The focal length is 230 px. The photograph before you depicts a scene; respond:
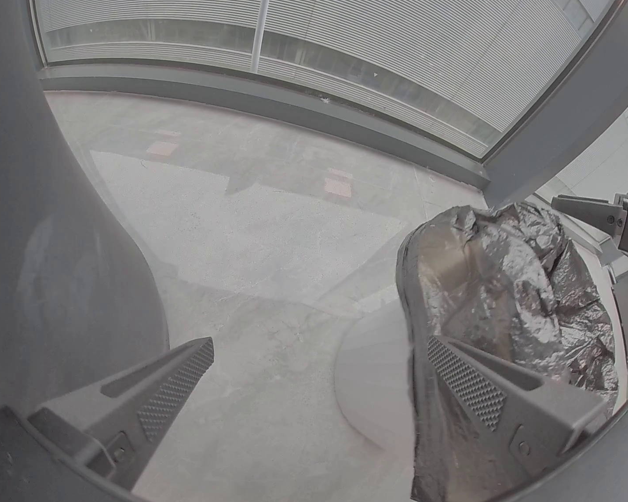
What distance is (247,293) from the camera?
290 millimetres

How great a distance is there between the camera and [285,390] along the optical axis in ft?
0.83

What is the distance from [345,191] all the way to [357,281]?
0.17 m

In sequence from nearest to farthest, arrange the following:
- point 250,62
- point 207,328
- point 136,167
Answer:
point 207,328
point 136,167
point 250,62

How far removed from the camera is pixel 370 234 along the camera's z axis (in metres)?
0.39

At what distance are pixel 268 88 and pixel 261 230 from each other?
1.113ft

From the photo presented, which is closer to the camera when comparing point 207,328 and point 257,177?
point 207,328

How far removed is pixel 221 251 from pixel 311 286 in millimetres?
133

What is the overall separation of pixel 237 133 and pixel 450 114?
522 mm

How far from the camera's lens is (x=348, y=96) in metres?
0.46

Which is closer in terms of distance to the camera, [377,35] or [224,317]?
[224,317]

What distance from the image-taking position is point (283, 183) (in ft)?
1.25

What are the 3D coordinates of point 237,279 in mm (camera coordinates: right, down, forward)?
(-101, 39, 295)

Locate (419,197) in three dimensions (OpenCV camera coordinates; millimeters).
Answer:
(237, -117, 471)

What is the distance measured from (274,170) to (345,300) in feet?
0.82

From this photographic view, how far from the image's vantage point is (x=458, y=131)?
1.652 feet

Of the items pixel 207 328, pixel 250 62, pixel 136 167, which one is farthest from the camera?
pixel 250 62

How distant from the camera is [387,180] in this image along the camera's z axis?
0.46 m

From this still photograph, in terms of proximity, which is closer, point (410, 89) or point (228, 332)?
point (228, 332)

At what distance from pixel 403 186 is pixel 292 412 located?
0.46 metres

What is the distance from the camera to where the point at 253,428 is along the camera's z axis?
0.23m

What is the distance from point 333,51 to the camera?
370 millimetres

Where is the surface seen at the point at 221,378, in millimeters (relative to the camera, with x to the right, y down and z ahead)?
(-107, 150, 239)
